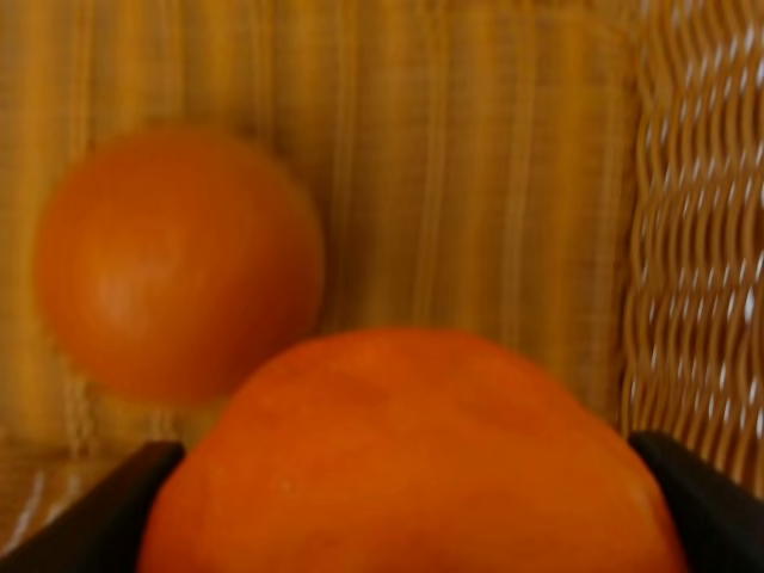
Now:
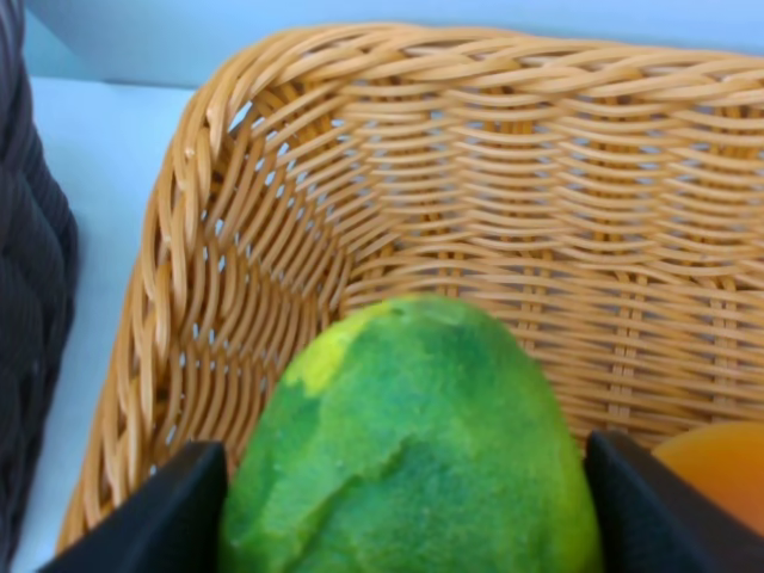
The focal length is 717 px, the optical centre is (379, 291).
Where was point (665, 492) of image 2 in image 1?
on the gripper
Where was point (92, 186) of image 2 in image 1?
out of view
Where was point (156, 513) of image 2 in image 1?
on the gripper
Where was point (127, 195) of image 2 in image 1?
out of view
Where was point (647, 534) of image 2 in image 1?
on the gripper
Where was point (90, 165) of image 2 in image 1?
out of view
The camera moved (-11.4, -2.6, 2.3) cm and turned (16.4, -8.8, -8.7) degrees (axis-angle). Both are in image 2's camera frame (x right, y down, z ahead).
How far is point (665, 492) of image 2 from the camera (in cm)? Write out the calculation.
Same point in image 1: it moves with the camera, so can't triangulate
Depth by eye ≈ 10.5 cm
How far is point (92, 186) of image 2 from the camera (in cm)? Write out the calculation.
Same point in image 1: out of view, so can't triangulate
Depth by eye ≈ 36.3 cm
